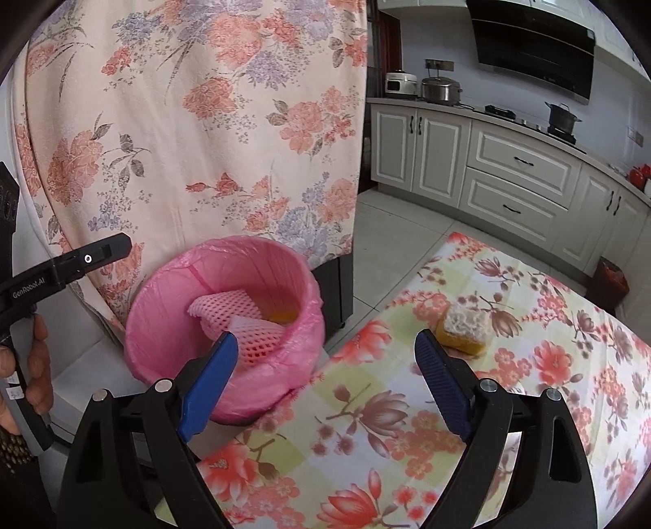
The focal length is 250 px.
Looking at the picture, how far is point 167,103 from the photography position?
25.3 cm

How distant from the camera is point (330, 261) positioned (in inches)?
29.32

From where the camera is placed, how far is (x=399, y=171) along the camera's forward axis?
172.7 centimetres

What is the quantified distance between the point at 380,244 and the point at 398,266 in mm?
214

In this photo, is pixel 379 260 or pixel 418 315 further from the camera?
pixel 379 260

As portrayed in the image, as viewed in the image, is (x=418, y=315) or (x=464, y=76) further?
(x=464, y=76)

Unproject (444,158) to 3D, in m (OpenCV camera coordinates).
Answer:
(0.775, -0.728, 1.415)

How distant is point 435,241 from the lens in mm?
1447

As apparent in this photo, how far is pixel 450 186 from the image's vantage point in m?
1.496

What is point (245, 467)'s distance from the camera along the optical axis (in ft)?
0.593

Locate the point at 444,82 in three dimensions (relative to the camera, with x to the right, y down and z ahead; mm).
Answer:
(783, -1246, 1198)

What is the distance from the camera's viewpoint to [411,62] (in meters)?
1.518

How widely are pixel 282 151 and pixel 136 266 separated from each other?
335 mm

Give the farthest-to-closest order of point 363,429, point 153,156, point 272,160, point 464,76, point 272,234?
point 464,76, point 272,234, point 272,160, point 153,156, point 363,429

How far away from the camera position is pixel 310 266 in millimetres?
639

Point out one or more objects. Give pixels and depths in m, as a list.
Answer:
- yellow sponge (464, 327): 0.252 m
- pink-lined bin (162, 309): 0.300 m

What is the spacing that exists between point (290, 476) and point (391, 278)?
3.741 feet

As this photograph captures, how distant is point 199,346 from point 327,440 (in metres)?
0.274
